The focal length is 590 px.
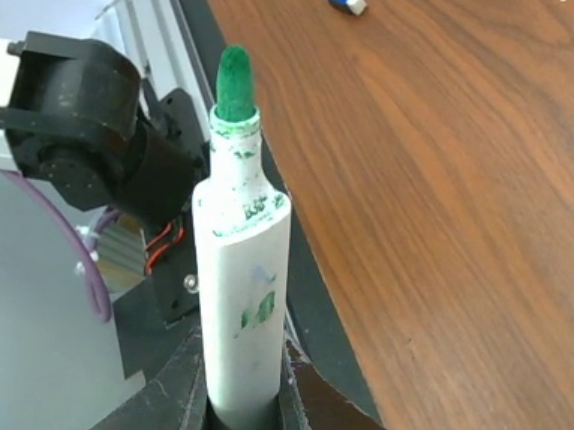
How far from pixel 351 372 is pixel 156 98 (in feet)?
1.02

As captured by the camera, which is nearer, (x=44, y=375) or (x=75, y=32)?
(x=44, y=375)

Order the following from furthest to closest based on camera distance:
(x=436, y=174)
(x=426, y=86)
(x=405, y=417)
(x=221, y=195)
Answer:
(x=426, y=86)
(x=436, y=174)
(x=405, y=417)
(x=221, y=195)

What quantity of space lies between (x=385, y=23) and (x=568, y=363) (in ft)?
0.83

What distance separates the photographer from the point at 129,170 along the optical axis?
0.37 m

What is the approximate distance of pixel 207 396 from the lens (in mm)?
99

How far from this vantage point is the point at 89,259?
0.45 meters

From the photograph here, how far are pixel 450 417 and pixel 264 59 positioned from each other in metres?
0.30

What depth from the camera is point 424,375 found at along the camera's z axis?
0.30 meters

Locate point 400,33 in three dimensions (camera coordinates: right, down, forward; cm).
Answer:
(7.4, -11.8, 40.5)

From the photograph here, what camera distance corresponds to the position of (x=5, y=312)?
519 mm

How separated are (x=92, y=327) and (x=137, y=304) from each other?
4.9 cm

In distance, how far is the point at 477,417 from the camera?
280 millimetres

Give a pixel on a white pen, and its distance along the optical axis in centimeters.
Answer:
(242, 283), 8.0 centimeters

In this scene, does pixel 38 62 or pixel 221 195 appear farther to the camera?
pixel 38 62

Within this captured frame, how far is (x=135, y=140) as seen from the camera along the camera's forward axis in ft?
1.22

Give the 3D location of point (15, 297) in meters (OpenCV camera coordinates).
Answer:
(-0.248, 0.075, 0.519)

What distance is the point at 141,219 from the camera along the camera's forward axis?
1.364 ft
